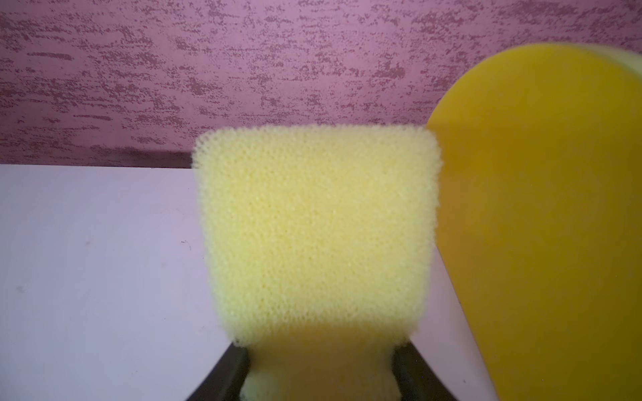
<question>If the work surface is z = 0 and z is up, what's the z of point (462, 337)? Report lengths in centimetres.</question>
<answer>0.0cm</answer>
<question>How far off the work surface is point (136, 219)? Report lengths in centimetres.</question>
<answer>0.0cm</answer>
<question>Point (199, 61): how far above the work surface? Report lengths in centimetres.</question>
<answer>6.0cm</answer>
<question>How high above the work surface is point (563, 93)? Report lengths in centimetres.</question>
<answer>12.2cm</answer>
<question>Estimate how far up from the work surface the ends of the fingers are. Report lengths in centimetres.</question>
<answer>5.4cm</answer>
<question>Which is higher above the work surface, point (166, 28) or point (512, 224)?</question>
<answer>point (166, 28)</answer>
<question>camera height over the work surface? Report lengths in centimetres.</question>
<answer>15.5cm</answer>
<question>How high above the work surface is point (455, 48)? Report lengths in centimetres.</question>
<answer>8.4cm</answer>
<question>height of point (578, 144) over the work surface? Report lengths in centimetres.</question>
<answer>11.1cm</answer>
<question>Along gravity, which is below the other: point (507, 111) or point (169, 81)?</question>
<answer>point (169, 81)</answer>
